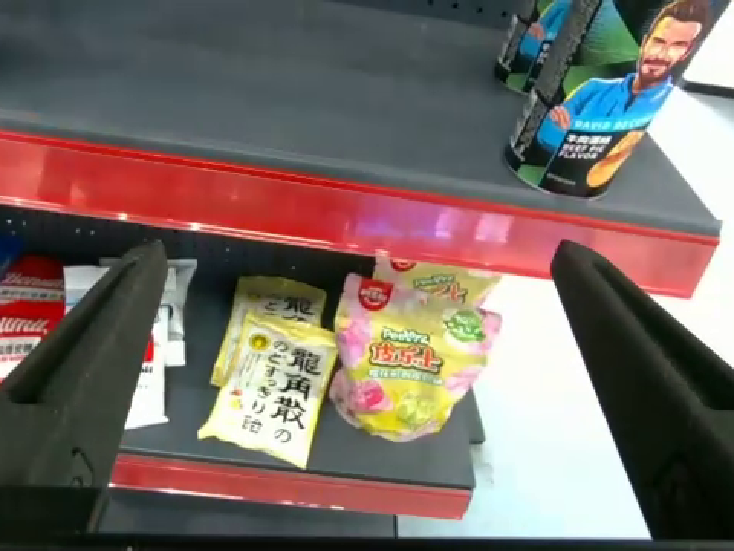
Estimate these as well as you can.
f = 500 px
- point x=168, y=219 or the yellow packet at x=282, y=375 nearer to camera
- Point x=168, y=219
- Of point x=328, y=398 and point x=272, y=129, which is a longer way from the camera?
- Point x=328, y=398
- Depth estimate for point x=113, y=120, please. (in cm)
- 27.4 cm
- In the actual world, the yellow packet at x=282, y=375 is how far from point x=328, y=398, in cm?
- 6.9 cm
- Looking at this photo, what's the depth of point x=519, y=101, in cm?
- 40.0 cm
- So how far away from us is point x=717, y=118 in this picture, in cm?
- 259.1 cm
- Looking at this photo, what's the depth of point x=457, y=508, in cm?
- 63.9 cm
